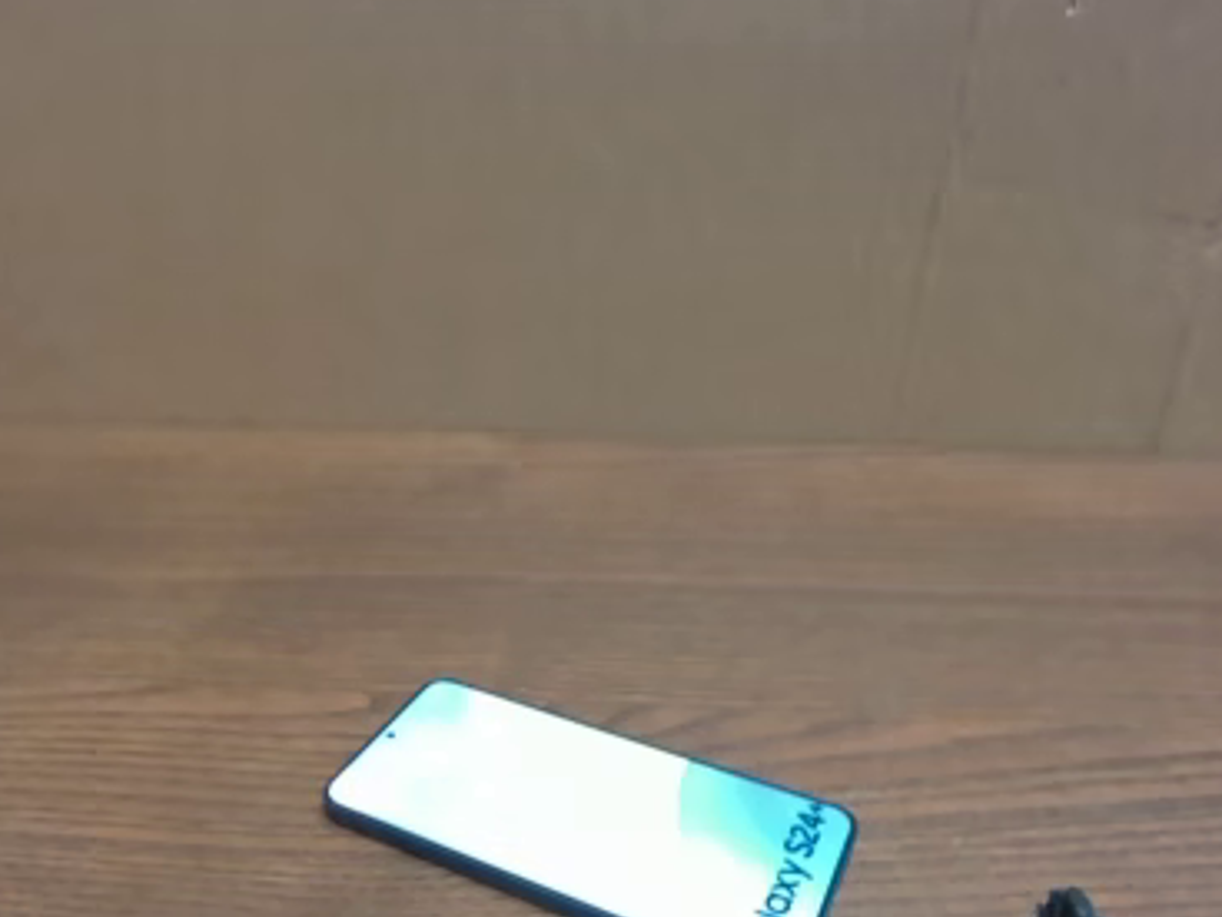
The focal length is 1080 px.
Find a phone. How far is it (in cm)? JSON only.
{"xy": [689, 855], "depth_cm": 32.7}
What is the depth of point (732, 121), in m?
0.541
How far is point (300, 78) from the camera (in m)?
0.545
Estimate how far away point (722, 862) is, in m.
0.324
